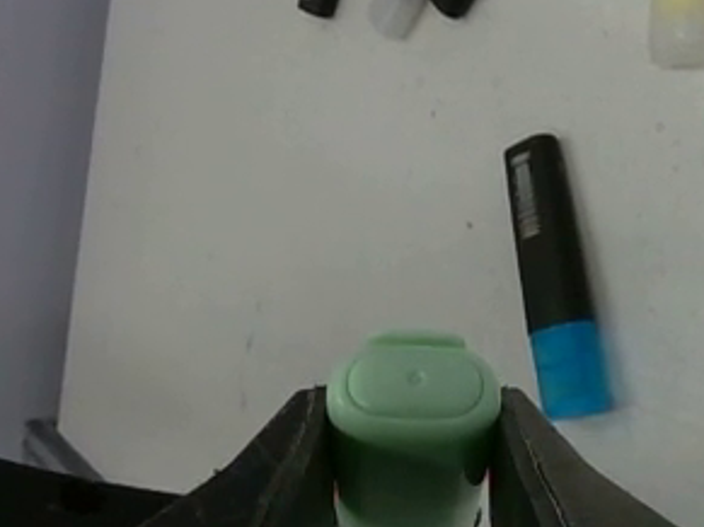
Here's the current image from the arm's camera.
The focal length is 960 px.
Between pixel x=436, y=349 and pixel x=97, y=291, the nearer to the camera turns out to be pixel x=436, y=349.
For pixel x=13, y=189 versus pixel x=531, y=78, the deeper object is pixel x=13, y=189.
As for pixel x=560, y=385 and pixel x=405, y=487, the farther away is pixel x=560, y=385.
